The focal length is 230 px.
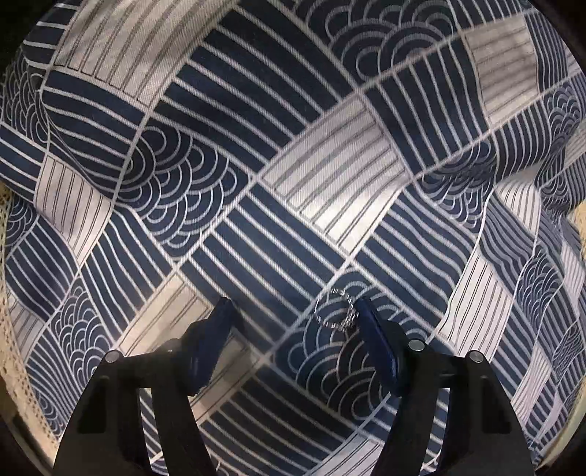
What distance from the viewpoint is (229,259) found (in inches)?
4.93

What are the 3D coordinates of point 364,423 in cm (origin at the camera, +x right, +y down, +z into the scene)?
(4.3, 10.7, 9.7)

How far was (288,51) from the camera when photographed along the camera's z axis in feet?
0.233

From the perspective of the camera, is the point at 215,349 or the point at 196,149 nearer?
the point at 215,349

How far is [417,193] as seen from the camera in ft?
0.457

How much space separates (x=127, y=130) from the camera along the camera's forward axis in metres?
0.084

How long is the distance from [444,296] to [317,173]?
0.113m

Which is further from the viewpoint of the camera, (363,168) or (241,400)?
(363,168)

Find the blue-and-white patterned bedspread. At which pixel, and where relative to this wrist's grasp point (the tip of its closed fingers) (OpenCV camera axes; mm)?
(293,147), offset (1, -88, -14)

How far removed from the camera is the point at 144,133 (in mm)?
89

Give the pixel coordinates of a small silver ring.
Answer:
[335,309]

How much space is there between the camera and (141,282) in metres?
0.120

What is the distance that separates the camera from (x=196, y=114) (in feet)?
0.297

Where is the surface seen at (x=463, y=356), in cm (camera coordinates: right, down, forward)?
(11.7, 7.7, 10.6)

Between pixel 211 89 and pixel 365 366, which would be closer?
pixel 211 89

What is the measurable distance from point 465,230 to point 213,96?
182mm

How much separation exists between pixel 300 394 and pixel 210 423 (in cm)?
5.9

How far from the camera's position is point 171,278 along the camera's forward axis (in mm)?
122

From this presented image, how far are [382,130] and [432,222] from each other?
0.234 ft
